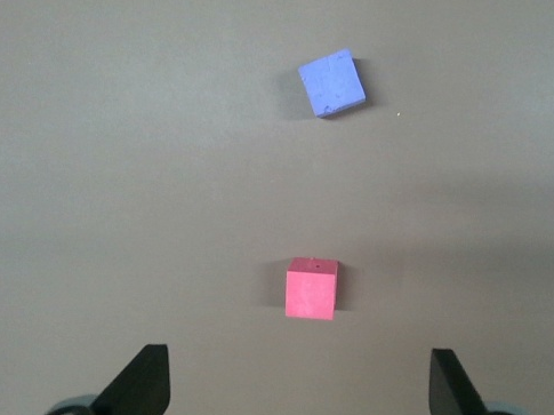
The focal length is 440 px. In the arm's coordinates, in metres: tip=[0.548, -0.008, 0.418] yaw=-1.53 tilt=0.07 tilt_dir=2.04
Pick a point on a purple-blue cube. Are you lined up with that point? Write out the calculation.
Purple-blue cube: at (330, 78)
Spot straight below the gripper: (341, 215)
Offset right in the picture: about -0.006 m
Offset up in the picture: about 0.165 m
Picture right, in the arm's axes = (cos(yaw), sin(yaw)) = (cos(-1.53), sin(-1.53)) = (0.041, -0.999)
Picture up, in the arm's axes = (-sin(yaw), cos(yaw)) = (0.999, 0.041)
Move = offset right * picture right + offset up * picture up = -0.006 * (0.041, -0.999) + 0.165 * (0.999, 0.041) = (0.165, 0.013) m
Target = tip + move = (0.548, -0.008) + (0.165, 0.013) = (0.713, 0.005) m
Length of the move = sqrt(0.165^2 + 0.013^2) = 0.166 m
Lined up (within 0.02 m)? 0.166 >= 0.02, so no
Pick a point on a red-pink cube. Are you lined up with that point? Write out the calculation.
Red-pink cube: at (310, 276)
Spot straight below the gripper: (341, 215)
Offset right in the picture: about -0.037 m
Offset up in the picture: about -0.066 m
Picture right, in the arm's axes = (cos(yaw), sin(yaw)) = (cos(-1.53), sin(-1.53)) = (0.041, -0.999)
Picture up, in the arm's axes = (-sin(yaw), cos(yaw)) = (0.999, 0.041)
Move = offset right * picture right + offset up * picture up = -0.037 * (0.041, -0.999) + (-0.066) * (0.999, 0.041) = (-0.067, 0.034) m
Target = tip + move = (0.548, -0.008) + (-0.067, 0.034) = (0.481, 0.026) m
Length of the move = sqrt((-0.067)^2 + 0.034^2) = 0.075 m
Lined up (within 0.02 m)? 0.075 >= 0.02, so no
